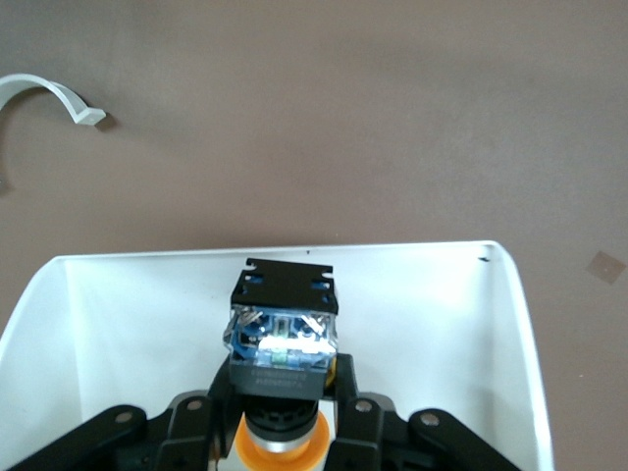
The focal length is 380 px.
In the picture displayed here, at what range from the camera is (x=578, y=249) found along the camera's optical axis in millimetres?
380

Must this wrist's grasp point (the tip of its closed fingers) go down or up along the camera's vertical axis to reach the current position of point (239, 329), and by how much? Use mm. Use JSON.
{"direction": "up", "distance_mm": 29}

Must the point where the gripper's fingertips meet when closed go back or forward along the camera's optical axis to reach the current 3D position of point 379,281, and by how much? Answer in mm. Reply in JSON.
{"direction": "forward", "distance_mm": 46}

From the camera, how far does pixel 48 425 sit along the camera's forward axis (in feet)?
0.68

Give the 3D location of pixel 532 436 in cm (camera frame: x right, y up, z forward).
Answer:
(9.9, -9.2, 17.3)

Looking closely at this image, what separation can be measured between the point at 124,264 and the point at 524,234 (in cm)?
36.6

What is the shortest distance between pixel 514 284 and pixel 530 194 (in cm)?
23.9

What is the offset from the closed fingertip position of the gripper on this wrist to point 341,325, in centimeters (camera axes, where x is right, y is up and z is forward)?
(2.5, 0.9, 5.5)

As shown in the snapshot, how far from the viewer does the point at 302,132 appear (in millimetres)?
412

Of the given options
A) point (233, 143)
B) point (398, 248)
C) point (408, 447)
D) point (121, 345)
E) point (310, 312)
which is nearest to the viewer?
point (408, 447)

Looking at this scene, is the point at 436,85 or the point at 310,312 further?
the point at 436,85

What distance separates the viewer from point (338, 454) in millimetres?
89

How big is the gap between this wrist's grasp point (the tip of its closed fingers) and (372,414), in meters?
0.06

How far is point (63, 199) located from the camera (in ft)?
1.53

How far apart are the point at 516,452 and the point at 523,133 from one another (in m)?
0.31

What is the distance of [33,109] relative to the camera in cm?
46.1

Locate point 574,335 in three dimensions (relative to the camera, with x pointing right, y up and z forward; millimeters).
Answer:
(267, -101, 389)

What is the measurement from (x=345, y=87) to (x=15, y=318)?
0.34 meters

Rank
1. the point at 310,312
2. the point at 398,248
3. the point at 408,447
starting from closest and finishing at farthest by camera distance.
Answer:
the point at 408,447 < the point at 310,312 < the point at 398,248

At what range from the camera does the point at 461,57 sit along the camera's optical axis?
0.38m

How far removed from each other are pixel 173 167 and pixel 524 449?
41.5cm

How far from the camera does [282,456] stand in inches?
5.75

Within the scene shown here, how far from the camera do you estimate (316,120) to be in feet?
1.34

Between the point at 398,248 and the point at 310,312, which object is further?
the point at 398,248

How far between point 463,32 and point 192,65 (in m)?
0.29

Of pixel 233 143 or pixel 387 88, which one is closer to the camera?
pixel 387 88

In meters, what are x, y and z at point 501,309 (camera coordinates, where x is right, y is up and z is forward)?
(0.095, -0.037, 0.194)
